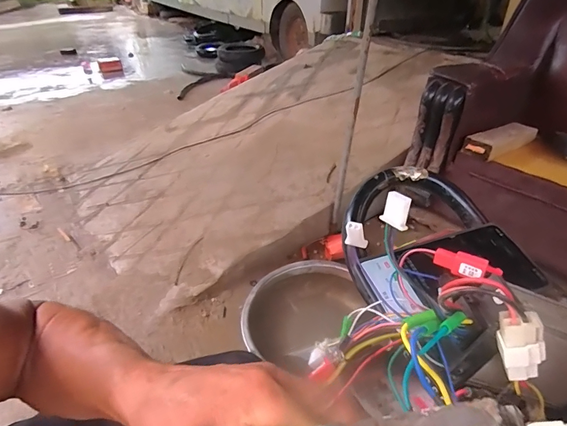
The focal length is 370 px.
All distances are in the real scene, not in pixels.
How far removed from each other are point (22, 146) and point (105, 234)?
103.9 cm

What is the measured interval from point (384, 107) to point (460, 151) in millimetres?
582

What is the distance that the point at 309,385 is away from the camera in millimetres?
238

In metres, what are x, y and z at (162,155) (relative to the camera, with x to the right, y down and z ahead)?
(-0.569, -0.270, 1.783)

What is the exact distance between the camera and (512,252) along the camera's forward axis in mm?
336

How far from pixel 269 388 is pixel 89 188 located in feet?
5.606

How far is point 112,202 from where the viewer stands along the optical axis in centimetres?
155.3

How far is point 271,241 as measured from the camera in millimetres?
1209

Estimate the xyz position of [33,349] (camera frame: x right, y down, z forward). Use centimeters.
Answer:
(-21.8, 11.9, 33.6)

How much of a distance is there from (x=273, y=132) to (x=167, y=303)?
0.981 m

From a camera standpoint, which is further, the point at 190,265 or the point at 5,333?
the point at 190,265

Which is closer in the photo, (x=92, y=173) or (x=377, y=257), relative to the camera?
(x=377, y=257)

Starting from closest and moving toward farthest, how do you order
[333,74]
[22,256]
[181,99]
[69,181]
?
1. [22,256]
2. [69,181]
3. [333,74]
4. [181,99]

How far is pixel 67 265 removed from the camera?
4.413 ft

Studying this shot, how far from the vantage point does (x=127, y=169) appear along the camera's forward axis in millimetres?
1760

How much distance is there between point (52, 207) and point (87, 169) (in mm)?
279

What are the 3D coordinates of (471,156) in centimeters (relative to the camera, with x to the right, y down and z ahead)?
(56.1, -16.9, 109.0)

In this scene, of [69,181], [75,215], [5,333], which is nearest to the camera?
[5,333]

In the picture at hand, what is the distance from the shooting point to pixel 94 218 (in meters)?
1.493

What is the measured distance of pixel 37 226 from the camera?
1485mm

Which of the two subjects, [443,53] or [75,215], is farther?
[443,53]

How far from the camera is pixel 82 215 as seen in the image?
5.093 feet
